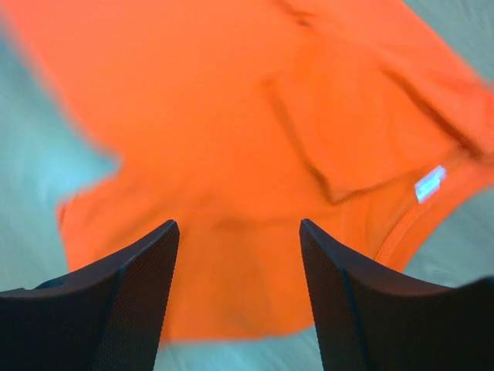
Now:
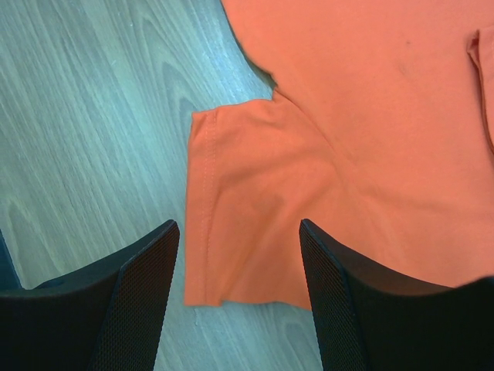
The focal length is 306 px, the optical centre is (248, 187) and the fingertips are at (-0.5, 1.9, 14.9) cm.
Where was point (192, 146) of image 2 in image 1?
[62, 236]
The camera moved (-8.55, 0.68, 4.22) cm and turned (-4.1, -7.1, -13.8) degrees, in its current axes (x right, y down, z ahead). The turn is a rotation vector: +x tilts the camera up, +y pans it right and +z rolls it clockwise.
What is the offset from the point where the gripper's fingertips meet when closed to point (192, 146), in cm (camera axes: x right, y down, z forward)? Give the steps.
Same point in image 1: (62, 236)
Lens distortion: small
Corrected for the turn = (62, 236) rotated by (4.1, 7.1, 13.8) degrees = (108, 173)
Parallax in x = 108 - 192 = -84 px
Pixels from centre = 108 - 248 = -140 px
Depth = (focal length * move right - pixels from centre * move ahead) / parallax = (306 * (-8.55) - (-140) * 4.22) / (-84) = (-2616.3 - (-590.8)) / (-84) = -2025.5 / (-84) = 24.1 cm
Right of the camera = (x - centre x) * depth / focal length = (192 - 248) * 24.1 / 306 = -4.4 cm
Down from the camera = (y - centre y) * depth / focal length = (146 - 187) * 24.1 / 306 = -3.2 cm
Offset = (right, down, depth) - fingertips = (-4.4, -3.2, 24.1) - (-0.5, 1.9, 14.9) = (-3.9, -5.1, 9.2) cm
If I closed now, would that point be between the fingertips? no
